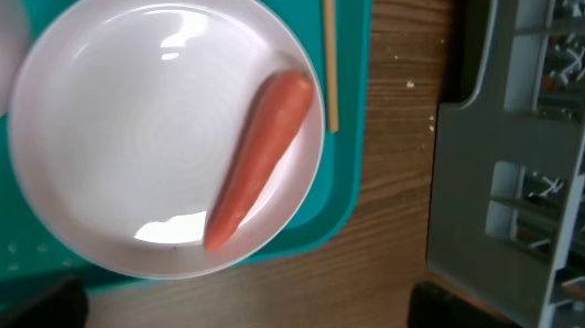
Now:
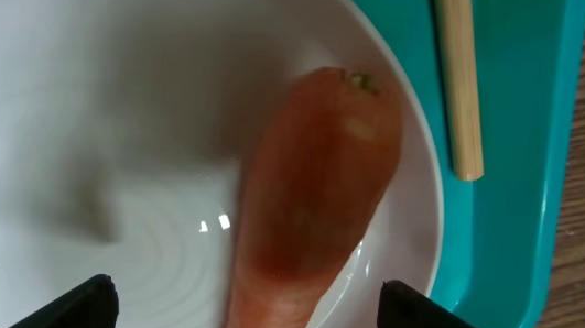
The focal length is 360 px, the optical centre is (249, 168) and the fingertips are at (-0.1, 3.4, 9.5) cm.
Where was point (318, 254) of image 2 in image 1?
[282, 131]
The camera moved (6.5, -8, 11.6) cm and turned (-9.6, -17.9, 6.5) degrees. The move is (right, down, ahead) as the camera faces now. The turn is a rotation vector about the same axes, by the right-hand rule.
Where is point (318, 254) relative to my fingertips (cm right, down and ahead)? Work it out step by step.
In image 1: (282, 131)
Lens distortion: small
With the camera's turn undone = (282, 131) rotated by (9.6, 17.9, -6.5) degrees = (397, 51)
Parallax in y = 51 − 254 = -203 px
Pixels from centre = 51 − 168 = -117 px
Depth = (focal length × move down − pixels from centre × move ahead) / parallax = (360 × (-8) − (-117) × 11.6) / (-203) = (-2880 − (-1357.2)) / (-203) = -1522.8 / (-203) = 7.5 cm
Right of the camera = (x − centre x) × depth / focal length = (318 − 249) × 7.5 / 360 = 1.4 cm
Down from the camera = (y − centre y) × depth / focal length = (254 − 168) × 7.5 / 360 = 1.8 cm
From the fingertips = (right, down, depth) − fingertips = (1.4, 1.8, 7.5) − (-0.1, 3.4, 9.5) = (1.5, -1.6, -2.0) cm
If I closed now, would that point be between the fingertips? no
